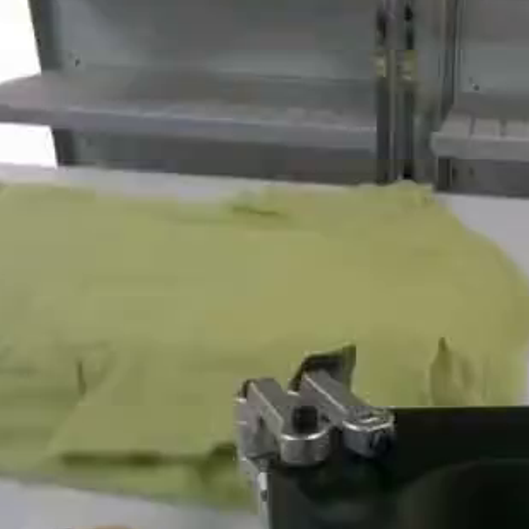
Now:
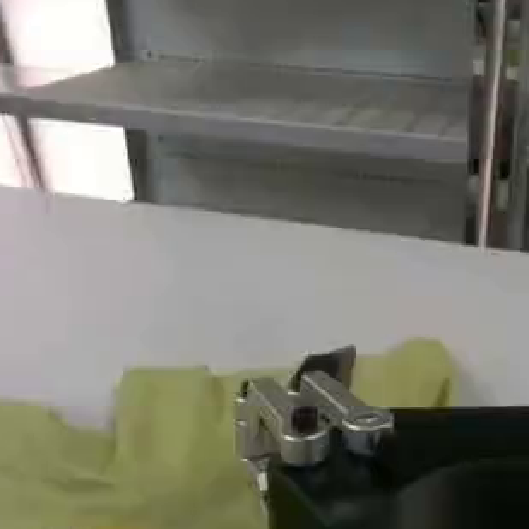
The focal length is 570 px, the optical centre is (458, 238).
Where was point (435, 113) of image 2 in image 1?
[351, 109]
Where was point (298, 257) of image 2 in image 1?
[236, 199]
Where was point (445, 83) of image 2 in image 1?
[355, 84]
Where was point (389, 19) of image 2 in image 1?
[306, 29]
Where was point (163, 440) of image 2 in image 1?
[154, 290]
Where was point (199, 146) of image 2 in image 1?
[127, 149]
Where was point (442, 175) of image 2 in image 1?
[361, 168]
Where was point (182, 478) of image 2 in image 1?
[170, 305]
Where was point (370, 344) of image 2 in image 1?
[291, 243]
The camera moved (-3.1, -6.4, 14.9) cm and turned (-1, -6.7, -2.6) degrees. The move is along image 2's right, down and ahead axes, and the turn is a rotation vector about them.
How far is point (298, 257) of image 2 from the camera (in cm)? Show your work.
Match in image 1: (236, 199)
Lens distortion: small
Corrected for the turn = (236, 199) rotated by (1, 6.7, 2.6) degrees = (312, 182)
Shift in y = 182 - 257 = -75 px
Pixels from centre = 182 - 238 = -56 px
Depth = (focal length * move down - pixels from centre * move ahead) / shift = (570 * (-6.4) - (-56) * 14.9) / (-75) = (-3648 - (-834.4)) / (-75) = -2813.6 / (-75) = 37.5 cm
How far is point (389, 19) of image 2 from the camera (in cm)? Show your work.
Match in image 1: (306, 29)
Lens distortion: small
Corrected for the turn = (306, 29) rotated by (1, 6.7, 2.6) degrees = (384, 17)
Shift in x = 384 - 389 = -5 px, too small to triangulate
Estimated depth ≈ 117.7 cm
